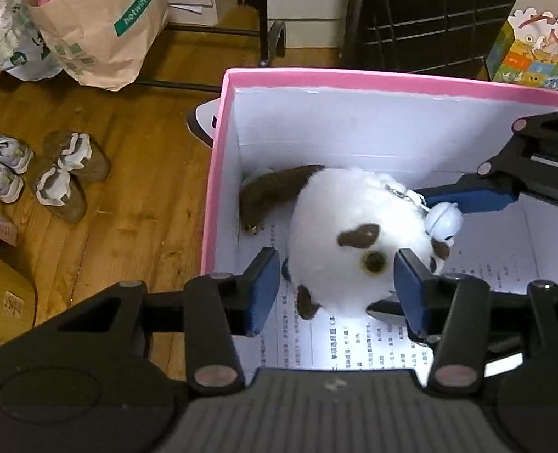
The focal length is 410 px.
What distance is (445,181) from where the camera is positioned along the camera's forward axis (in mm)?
246

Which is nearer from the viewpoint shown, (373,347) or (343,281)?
(343,281)

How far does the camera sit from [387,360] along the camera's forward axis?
228 mm

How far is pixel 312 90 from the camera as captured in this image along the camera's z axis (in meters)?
0.178

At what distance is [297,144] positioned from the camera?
220 mm

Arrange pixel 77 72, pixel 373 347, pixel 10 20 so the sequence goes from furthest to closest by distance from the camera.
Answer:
pixel 77 72 > pixel 10 20 > pixel 373 347

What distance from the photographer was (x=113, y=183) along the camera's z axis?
3.347 ft

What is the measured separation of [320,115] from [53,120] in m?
1.174

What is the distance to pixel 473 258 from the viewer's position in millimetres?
249

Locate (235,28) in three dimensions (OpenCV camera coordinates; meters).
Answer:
(-0.152, -0.618, 1.185)

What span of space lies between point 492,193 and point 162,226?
89.7cm

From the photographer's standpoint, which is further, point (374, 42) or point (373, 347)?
point (374, 42)

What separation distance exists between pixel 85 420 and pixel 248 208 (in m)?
0.191

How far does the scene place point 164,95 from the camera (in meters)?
1.112

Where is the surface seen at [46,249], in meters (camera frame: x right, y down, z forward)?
(-0.611, 0.082, 0.952)

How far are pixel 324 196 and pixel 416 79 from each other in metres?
0.070

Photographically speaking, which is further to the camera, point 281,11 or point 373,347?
point 281,11

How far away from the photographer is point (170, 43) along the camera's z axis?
46.40 inches

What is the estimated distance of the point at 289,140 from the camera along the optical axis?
217mm

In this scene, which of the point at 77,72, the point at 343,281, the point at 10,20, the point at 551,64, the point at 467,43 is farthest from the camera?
the point at 551,64

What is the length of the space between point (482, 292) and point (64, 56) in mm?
980

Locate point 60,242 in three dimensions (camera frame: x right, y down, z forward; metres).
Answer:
(-0.569, 0.061, 0.961)

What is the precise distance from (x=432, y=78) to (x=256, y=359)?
176mm
